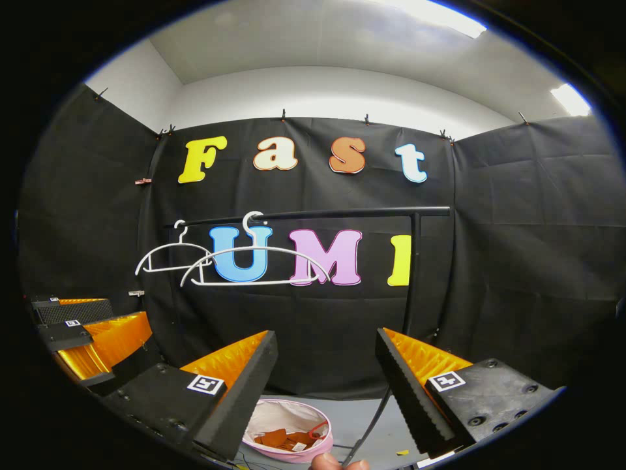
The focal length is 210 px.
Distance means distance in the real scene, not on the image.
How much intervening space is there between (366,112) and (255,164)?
0.869 meters

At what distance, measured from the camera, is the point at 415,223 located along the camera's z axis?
0.302 m

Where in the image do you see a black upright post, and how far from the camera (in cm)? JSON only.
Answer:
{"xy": [412, 275], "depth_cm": 30.1}

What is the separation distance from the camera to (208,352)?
95.1cm

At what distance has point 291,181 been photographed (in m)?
1.063

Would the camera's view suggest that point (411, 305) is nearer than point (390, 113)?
Yes

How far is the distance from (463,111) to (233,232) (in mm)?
2240

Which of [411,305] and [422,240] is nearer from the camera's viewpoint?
[411,305]

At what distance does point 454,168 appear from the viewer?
3.583 ft

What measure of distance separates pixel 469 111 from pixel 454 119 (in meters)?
0.399

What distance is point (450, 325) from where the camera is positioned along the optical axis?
3.065 feet

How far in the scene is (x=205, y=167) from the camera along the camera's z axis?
1015mm

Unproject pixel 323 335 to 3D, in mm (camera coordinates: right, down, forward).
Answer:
(52, 613, 1005)

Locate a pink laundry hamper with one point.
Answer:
[291, 435]

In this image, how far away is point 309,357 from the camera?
39.22 inches

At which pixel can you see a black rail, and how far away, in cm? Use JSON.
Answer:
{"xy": [322, 215], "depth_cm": 40.8}

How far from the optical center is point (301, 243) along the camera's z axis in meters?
1.019

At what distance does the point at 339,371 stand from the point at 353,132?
1.637 metres

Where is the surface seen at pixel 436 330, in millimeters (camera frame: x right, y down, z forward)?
(761, 672, 1009)

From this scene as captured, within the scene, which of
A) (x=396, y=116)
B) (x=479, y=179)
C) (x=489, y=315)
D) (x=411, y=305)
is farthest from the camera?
(x=396, y=116)
